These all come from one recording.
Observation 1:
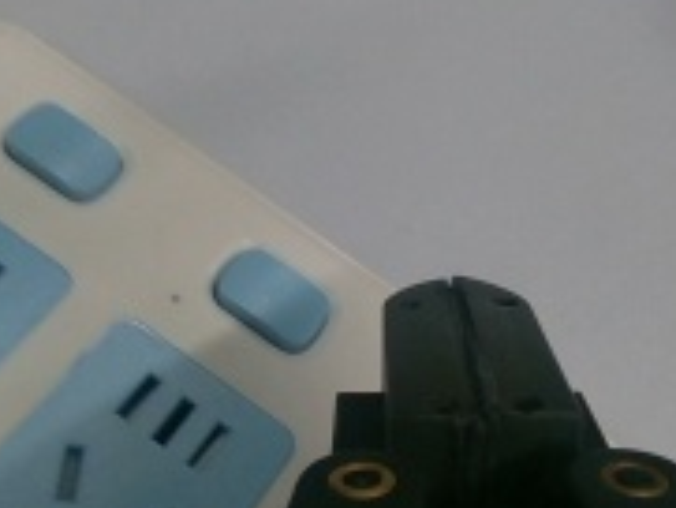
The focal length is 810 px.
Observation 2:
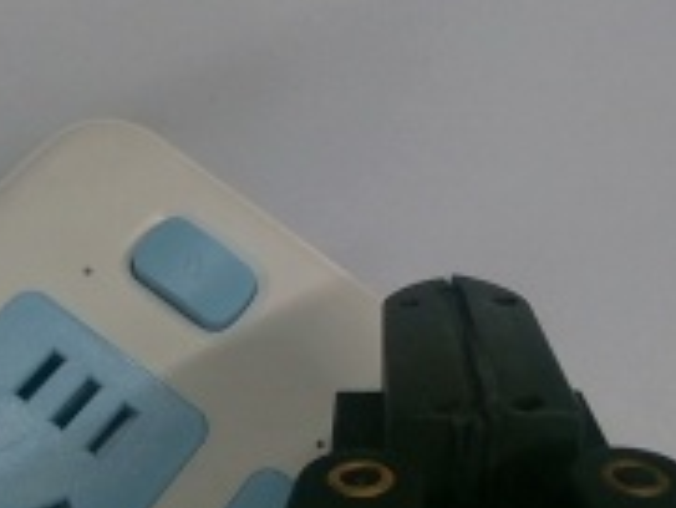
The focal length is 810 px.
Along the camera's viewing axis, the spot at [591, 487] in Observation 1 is 7 cm out.
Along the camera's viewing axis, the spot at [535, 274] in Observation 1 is 18 cm out.
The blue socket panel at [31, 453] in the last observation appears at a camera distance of 11 cm.
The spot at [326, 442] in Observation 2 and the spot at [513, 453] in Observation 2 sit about 4 cm from each other.
